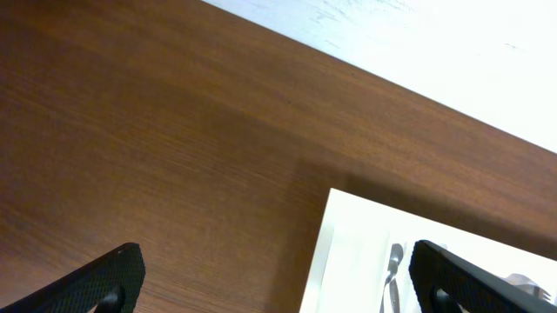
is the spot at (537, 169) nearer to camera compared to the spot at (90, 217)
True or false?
false
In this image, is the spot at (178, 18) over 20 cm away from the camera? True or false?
true
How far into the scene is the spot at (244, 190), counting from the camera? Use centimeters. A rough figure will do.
39 cm
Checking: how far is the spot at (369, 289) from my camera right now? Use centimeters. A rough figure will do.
39 cm
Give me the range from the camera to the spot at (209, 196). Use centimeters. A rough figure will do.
39 cm
